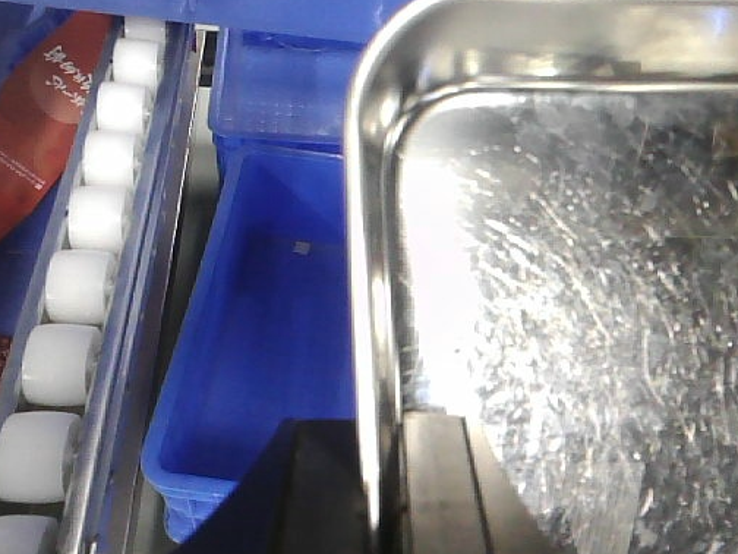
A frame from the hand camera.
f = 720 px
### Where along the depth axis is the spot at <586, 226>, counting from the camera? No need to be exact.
6 in

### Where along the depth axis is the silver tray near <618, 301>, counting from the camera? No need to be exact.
6 in

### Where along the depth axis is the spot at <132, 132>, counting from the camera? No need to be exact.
15 in

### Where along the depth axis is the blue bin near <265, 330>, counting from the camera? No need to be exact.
34 in

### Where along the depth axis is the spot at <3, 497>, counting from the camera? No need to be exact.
9 in

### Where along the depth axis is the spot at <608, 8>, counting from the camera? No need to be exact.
7 in

